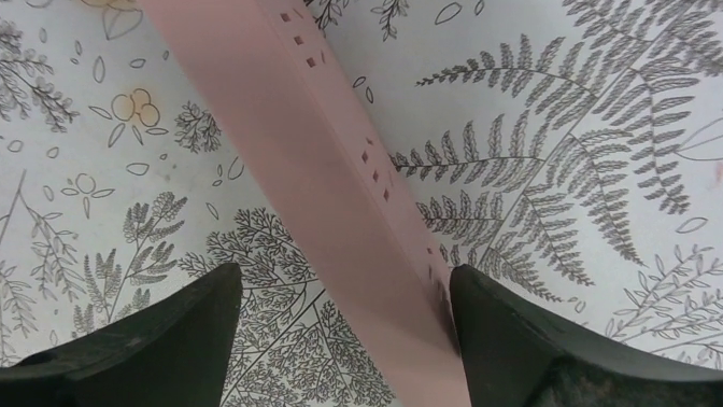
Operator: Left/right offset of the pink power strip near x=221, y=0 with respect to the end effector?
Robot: Left 2.8 cm
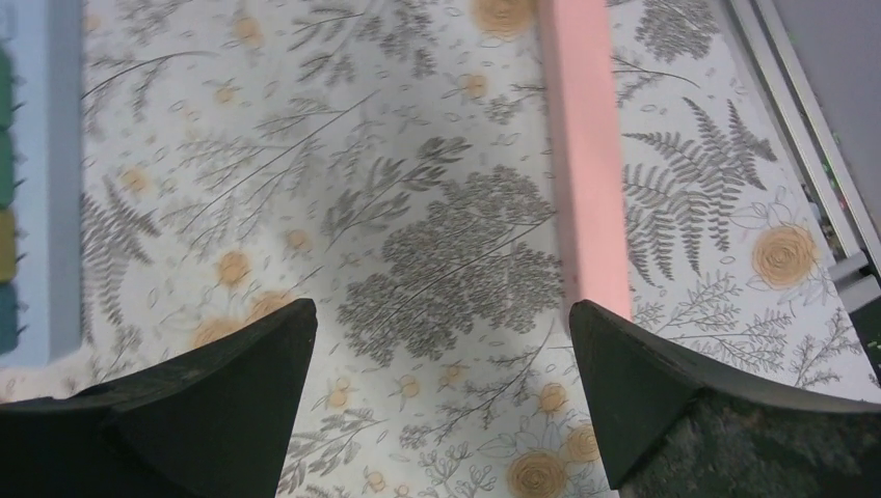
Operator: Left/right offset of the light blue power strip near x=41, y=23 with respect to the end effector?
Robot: Left 22.3 cm
